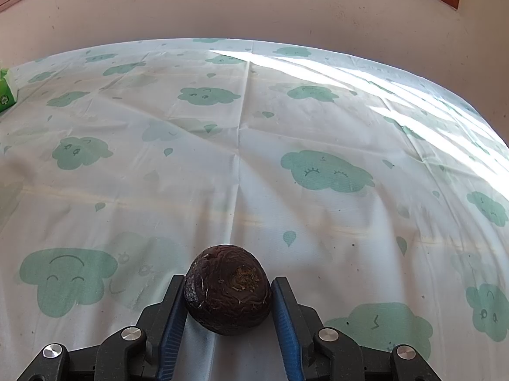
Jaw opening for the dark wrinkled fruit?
around 0.036 meters
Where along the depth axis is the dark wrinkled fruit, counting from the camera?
around 0.103 meters
